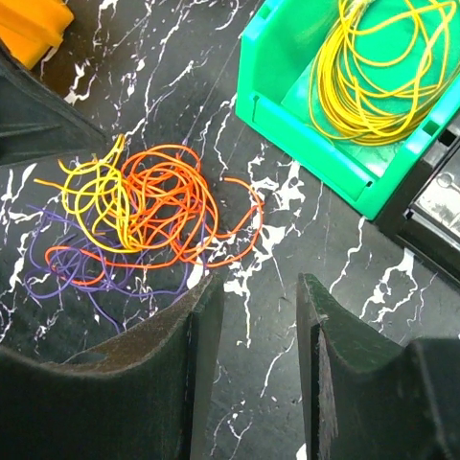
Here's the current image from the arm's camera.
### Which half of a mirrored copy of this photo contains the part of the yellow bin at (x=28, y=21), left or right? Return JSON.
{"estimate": "right"}

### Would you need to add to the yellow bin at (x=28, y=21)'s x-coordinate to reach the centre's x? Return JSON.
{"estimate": "yes"}

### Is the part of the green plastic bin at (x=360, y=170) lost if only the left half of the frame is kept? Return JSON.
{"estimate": "yes"}

